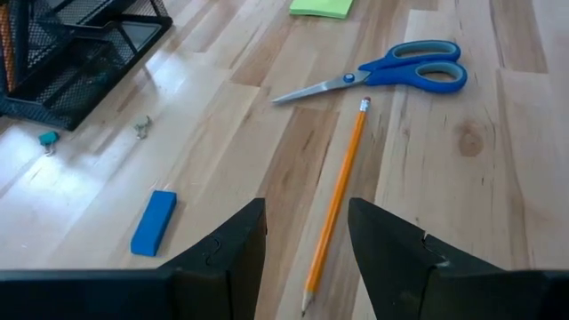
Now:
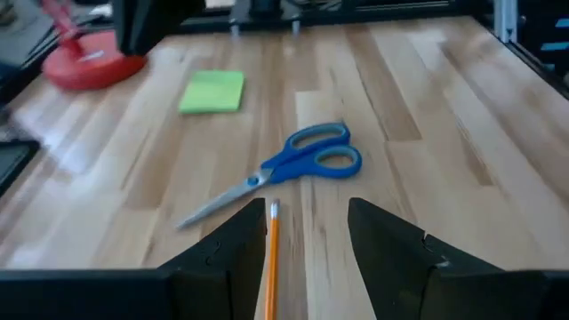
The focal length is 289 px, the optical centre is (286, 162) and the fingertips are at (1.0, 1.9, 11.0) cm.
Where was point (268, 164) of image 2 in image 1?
[367, 66]
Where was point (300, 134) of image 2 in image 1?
[406, 46]
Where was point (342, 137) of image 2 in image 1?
[451, 54]
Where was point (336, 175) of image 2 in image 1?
[434, 88]
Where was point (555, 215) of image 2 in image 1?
out of view
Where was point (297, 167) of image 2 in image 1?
[395, 74]
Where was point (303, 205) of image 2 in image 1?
[393, 108]
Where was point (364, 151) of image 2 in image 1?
[472, 72]
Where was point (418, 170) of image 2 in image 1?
[530, 101]
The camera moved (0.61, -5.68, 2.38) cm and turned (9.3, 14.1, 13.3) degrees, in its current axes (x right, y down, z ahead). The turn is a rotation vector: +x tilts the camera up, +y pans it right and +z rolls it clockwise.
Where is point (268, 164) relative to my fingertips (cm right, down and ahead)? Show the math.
In image 1: (367, 66)
Lens distortion: small
With the camera's turn undone = (367, 66) rotated by (-9.3, -14.1, -13.3) degrees = (275, 111)
Parallax in y = 111 − 164 = -53 px
Pixels from centre = 111 − 162 = -51 px
Depth = (focal length × move down − pixels from centre × move ahead) / parallax = (289 × (-5.68) − (-51) × 2.38) / (-53) = (-1641.52 − (-121.38)) / (-53) = -1520.14 / (-53) = 28.7 cm
Right of the camera = (x − centre x) × depth / focal length = (268 − 286) × 28.7 / 289 = -1.8 cm
Down from the camera = (y − centre y) × depth / focal length = (164 − 162) × 28.7 / 289 = 0.2 cm
From the fingertips = (right, down, depth) − fingertips = (-1.8, 0.2, 28.7) − (1.0, 1.9, 11.0) = (-2.8, -1.7, 17.7) cm
Is that point where the fingertips would close? no
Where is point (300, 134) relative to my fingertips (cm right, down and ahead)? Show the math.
In image 1: (406, 46)
Lens distortion: small
With the camera's turn undone = (406, 46) rotated by (-9.3, -14.1, -13.3) degrees = (304, 88)
Parallax in y = 88 − 134 = -46 px
Pixels from centre = 88 − 162 = -74 px
Depth = (focal length × move down − pixels from centre × move ahead) / parallax = (289 × (-5.68) − (-74) × 2.38) / (-46) = (-1641.52 − (-176.12)) / (-46) = -1465.4 / (-46) = 31.9 cm
Right of the camera = (x − centre x) × depth / focal length = (300 − 286) × 31.9 / 289 = 1.5 cm
Down from the camera = (y − centre y) × depth / focal length = (134 − 162) × 31.9 / 289 = -3.1 cm
From the fingertips = (right, down, depth) − fingertips = (1.5, -3.1, 31.9) − (1.0, 1.9, 11.0) = (0.5, -5.0, 20.9) cm
Is that point where the fingertips would close? no
